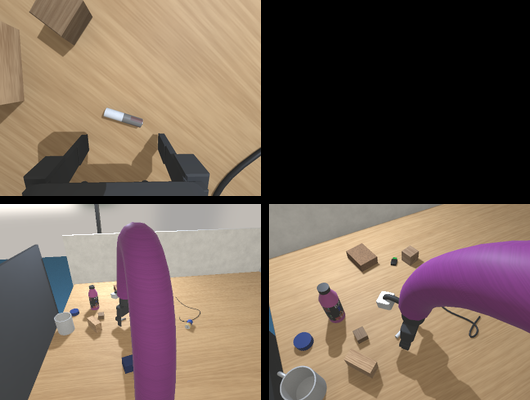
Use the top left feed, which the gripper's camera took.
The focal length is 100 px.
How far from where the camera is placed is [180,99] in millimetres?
121

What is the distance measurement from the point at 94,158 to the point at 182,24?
0.19 metres

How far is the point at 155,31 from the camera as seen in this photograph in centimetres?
10.9

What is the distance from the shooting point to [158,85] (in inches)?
4.65

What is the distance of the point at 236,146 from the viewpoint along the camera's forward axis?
5.13 inches

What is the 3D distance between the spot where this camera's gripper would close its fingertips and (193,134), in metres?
0.09

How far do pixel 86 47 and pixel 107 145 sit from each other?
0.386 ft

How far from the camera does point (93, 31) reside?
0.358 ft

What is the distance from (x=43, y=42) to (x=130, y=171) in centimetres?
18.5

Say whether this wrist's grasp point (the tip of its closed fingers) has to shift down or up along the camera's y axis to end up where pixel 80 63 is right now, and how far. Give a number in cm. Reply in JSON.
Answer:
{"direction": "up", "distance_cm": 8.9}

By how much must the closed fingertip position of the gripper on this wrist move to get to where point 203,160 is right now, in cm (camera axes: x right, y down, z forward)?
(10.4, 3.0, 1.3)

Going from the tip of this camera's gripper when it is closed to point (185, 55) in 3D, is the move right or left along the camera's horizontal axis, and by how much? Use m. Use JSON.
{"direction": "right", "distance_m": 0.069}

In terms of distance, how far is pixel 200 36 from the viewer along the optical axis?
11.0 centimetres

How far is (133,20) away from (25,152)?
204mm

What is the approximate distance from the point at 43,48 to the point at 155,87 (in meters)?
0.13

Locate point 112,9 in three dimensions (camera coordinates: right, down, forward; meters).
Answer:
(-0.018, -0.091, 0.106)

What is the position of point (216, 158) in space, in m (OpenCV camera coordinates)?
(0.111, 0.078, 0.133)

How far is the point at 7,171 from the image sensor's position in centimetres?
13.5

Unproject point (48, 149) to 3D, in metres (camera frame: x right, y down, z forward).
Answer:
(-0.104, 0.066, 0.130)

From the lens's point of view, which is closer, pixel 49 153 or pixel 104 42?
pixel 104 42

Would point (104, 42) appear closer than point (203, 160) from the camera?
Yes

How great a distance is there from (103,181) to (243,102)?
0.660 ft

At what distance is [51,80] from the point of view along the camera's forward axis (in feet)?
0.38

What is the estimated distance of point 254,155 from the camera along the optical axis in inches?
5.06
